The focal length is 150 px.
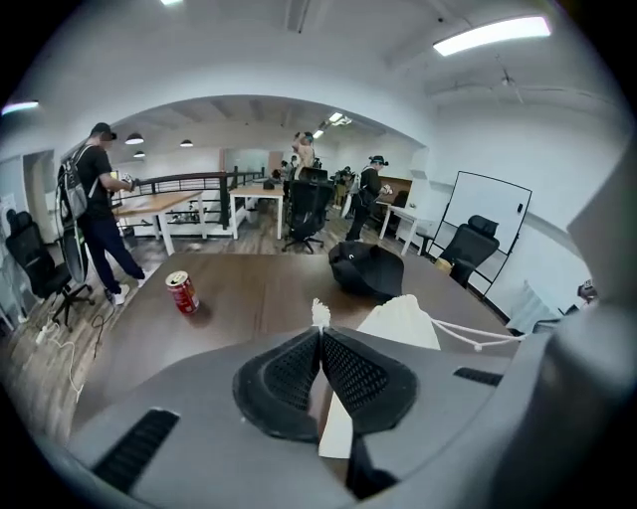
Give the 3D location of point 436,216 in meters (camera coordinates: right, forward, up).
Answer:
(2.214, 2.350, 0.689)

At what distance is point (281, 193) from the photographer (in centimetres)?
211.8

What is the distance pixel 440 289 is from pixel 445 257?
1167 mm

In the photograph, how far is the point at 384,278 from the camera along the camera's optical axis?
1.469 feet

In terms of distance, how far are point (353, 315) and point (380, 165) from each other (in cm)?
239.0

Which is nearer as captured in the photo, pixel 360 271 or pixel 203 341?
pixel 203 341

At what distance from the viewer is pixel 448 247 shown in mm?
1310

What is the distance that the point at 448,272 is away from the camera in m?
1.101

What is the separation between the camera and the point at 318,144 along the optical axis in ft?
16.234

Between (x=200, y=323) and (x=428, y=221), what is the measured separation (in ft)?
9.944

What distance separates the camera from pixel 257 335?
0.858 ft

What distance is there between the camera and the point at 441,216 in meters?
2.247

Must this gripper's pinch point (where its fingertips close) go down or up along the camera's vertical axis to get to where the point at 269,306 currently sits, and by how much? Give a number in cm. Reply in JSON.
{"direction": "down", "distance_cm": 7.5}

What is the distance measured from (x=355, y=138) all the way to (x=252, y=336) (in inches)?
247.53

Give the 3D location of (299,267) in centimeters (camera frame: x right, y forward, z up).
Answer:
(-6.5, 48.9, -5.1)

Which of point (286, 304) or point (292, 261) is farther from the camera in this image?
point (292, 261)

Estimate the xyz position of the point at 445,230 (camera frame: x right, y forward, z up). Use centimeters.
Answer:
(216.4, 209.4, 38.7)

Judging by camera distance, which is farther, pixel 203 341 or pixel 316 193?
pixel 316 193

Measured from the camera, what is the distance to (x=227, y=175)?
6.089 ft

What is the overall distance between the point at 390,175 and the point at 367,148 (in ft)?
5.189

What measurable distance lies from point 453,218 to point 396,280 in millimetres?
2475

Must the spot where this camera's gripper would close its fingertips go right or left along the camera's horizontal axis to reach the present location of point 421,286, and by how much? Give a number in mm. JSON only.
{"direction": "right", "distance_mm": 376}

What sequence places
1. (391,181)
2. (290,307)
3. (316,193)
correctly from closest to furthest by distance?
(290,307) < (316,193) < (391,181)

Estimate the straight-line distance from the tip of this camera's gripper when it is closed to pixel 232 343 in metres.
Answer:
0.243

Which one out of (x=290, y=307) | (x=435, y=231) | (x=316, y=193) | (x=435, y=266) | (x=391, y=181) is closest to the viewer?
(x=290, y=307)

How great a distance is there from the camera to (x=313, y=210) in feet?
5.445

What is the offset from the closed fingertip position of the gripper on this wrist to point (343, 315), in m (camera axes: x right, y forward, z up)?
(0.052, 0.232, -0.099)
